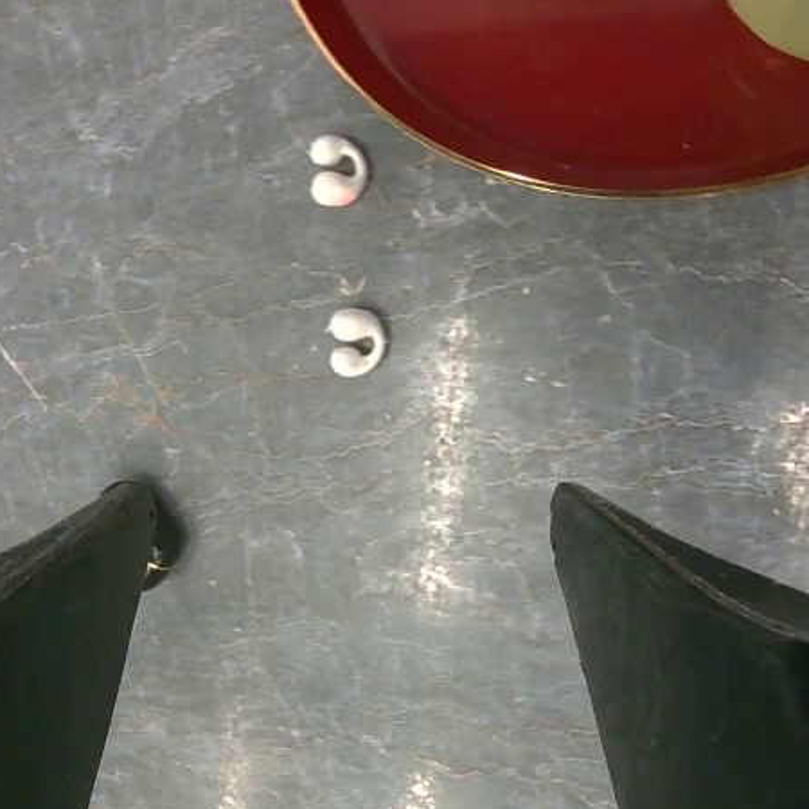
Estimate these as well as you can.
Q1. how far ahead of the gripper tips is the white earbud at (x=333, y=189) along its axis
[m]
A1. ~0.161 m.

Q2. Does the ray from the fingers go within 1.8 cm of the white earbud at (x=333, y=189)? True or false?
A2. False.

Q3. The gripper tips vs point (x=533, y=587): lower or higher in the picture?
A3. Higher.

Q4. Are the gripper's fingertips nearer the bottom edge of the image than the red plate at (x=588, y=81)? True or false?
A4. True.

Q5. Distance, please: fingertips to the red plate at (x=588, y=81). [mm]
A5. ~174 mm.

